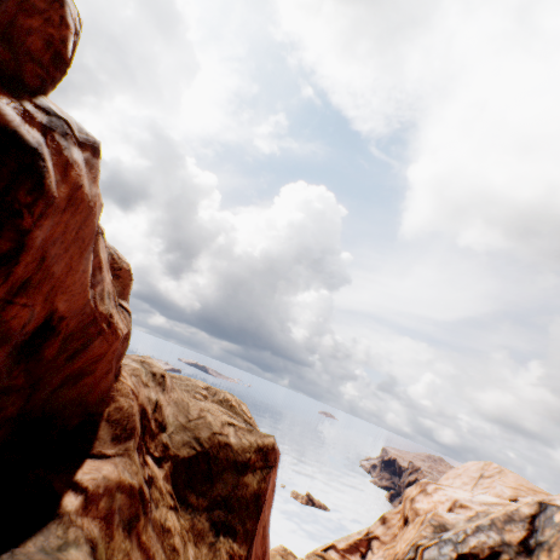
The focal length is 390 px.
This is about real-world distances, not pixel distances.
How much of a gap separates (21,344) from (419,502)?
37.2 m

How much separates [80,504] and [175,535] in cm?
408

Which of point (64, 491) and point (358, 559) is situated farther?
point (358, 559)

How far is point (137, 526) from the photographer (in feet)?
25.5

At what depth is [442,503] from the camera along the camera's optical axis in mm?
31971

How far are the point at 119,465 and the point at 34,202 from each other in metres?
5.78

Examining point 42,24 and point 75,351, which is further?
point 75,351

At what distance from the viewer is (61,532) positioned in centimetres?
582

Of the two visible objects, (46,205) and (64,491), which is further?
(64,491)

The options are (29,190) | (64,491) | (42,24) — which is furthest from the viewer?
(64,491)

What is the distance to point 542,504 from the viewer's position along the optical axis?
22.7 metres

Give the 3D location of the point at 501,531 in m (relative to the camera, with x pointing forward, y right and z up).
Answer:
(23.16, 12.73, -14.59)

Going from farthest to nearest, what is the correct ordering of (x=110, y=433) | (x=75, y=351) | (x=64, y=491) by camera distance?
(x=110, y=433)
(x=75, y=351)
(x=64, y=491)

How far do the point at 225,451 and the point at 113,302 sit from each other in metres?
6.28

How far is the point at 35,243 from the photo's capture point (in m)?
5.35

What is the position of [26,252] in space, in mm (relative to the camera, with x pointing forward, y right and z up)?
(5149, -3523, 381)

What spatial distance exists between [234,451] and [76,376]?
662cm

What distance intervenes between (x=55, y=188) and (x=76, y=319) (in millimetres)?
3315

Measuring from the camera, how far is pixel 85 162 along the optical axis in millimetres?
6919

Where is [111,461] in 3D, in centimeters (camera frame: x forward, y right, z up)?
(795, -357, -384)

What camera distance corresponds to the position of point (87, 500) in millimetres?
6714

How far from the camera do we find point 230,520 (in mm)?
11051

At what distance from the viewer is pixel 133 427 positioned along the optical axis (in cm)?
936
